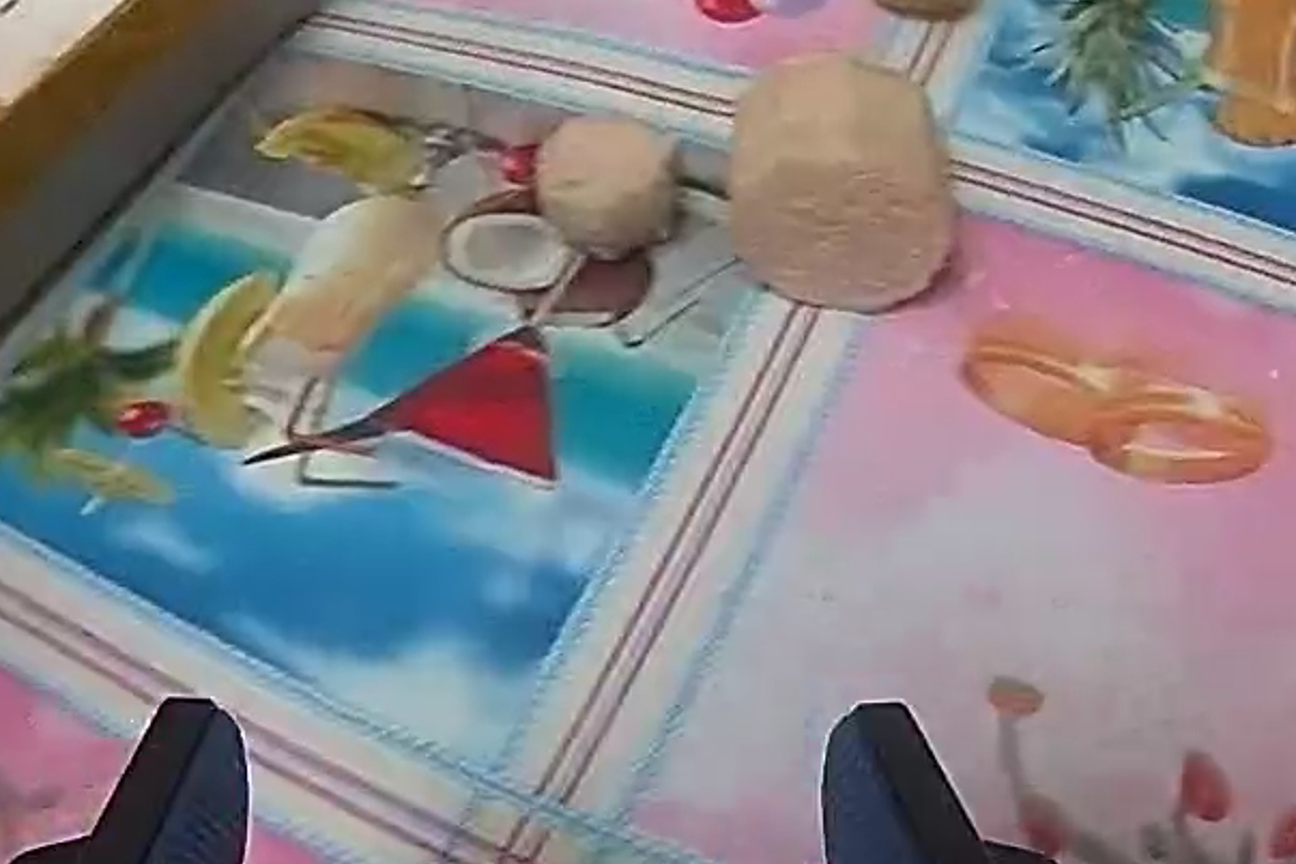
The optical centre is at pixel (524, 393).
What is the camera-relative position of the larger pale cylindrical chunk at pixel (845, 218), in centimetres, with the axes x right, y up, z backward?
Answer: 5.2, 2.7, -20.6
